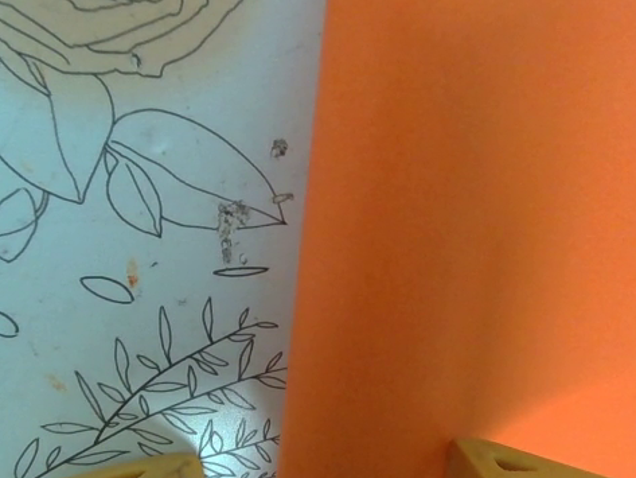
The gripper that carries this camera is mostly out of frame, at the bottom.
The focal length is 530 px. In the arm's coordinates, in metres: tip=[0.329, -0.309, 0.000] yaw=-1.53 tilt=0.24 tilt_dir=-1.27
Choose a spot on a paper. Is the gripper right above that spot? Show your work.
Paper: pixel (512, 214)
Spot straight below the gripper: (314, 466)
Gap right in the picture ≈ 0.031 m
Gap up in the picture ≈ 0.044 m
Picture right, in the arm's axes = (cos(yaw), sin(yaw)) = (cos(-1.53), sin(-1.53)) = (0.041, -0.999)
Picture up, in the arm's axes = (-sin(yaw), cos(yaw)) = (0.999, 0.041)
Move = gap right × picture right + gap up × picture up = 0.031 × (0.041, -0.999) + 0.044 × (0.999, 0.041) = (0.045, -0.029) m
New position = tip + move = (0.329, -0.309) + (0.045, -0.029) = (0.374, -0.338) m
Distance to move = √(0.045² + (-0.029)²) = 0.054 m
Lined up (within 0.02 m)? 0.054 ≥ 0.02, so no
